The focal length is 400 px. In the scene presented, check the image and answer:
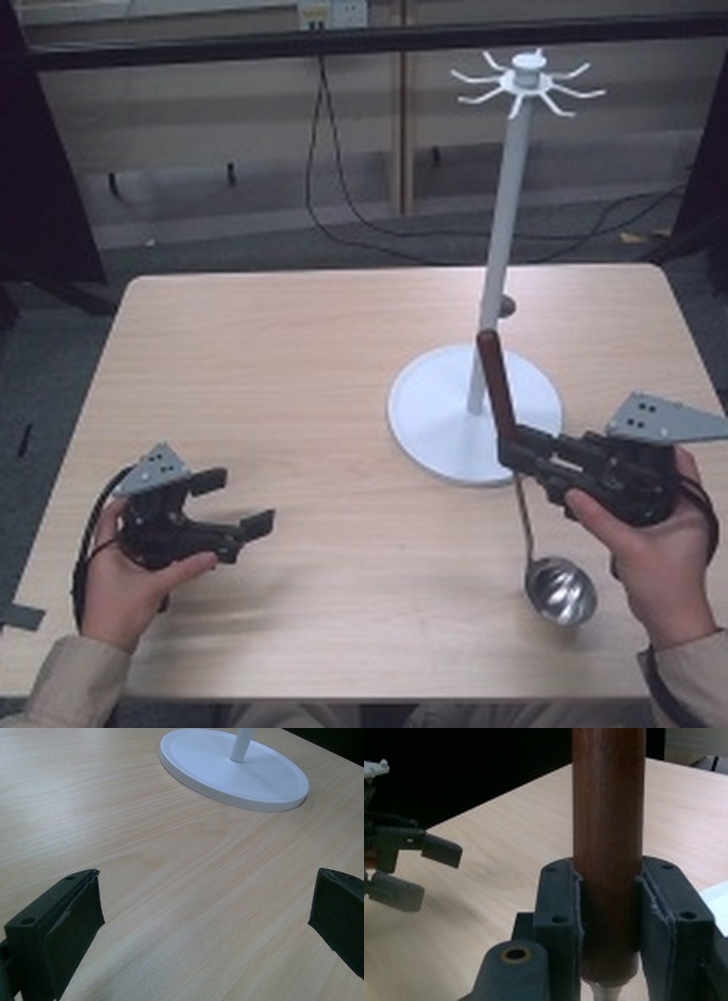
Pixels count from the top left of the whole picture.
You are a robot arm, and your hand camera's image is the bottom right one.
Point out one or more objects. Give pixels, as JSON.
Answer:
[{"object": "handle", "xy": [609, 767]}]

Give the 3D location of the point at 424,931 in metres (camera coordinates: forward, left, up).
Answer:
(0.399, 0.119, -0.066)

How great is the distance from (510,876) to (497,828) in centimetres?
12.5

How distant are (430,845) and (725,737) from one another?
60.49 inches

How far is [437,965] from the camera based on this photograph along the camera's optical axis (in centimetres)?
35.5

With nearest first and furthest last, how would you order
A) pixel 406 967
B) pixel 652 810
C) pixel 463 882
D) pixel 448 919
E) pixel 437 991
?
pixel 437 991 < pixel 406 967 < pixel 448 919 < pixel 463 882 < pixel 652 810

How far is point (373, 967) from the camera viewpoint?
1.205ft

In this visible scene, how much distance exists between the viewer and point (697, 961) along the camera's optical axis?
7.2 centimetres

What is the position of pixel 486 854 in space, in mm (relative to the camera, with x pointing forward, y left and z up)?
(502, 73, 12)

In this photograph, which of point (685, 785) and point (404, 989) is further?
point (685, 785)

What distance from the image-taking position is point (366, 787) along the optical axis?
369 mm

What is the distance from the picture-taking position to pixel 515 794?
0.646 metres

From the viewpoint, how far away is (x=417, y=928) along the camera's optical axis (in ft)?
1.321

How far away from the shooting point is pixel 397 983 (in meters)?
0.344

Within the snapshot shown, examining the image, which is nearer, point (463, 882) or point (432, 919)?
point (432, 919)

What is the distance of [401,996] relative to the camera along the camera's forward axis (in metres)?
0.331

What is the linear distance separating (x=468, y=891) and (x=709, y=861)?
25.9 centimetres

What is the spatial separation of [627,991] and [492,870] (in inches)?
9.12
